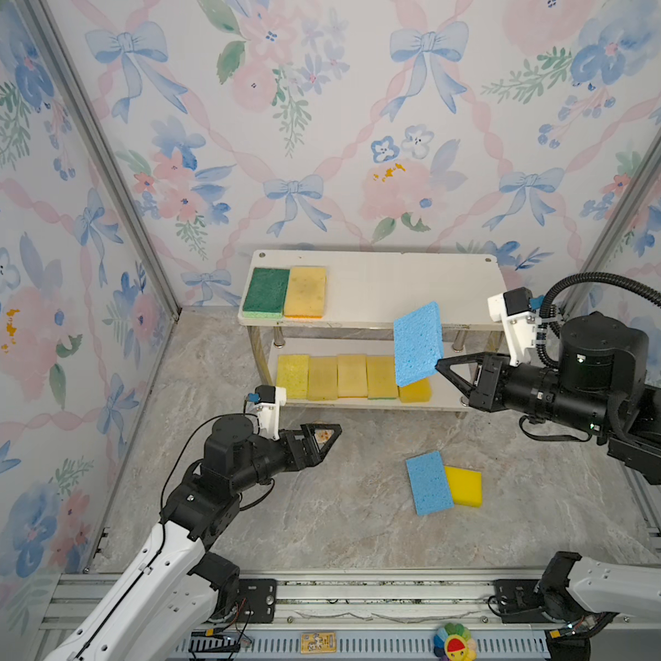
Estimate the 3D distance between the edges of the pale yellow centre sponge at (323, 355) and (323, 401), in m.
0.12
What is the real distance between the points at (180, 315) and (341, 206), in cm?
58.6
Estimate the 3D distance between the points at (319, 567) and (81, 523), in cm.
50.0
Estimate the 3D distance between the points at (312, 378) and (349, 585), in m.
0.44
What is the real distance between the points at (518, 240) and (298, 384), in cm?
69.1
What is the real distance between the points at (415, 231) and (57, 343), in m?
0.83
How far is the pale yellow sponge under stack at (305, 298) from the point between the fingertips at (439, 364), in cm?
29.3
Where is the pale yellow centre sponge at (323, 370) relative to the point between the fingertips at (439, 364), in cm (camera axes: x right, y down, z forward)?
-18.5, 2.7, 43.2
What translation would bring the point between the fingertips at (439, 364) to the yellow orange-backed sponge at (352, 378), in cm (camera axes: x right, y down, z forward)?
-11.4, 4.6, 41.5
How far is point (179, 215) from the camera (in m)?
1.03
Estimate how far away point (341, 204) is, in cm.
101.9
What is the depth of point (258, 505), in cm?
66.8
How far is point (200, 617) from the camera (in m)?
0.61
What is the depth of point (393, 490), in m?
0.89
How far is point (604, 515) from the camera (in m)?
0.86
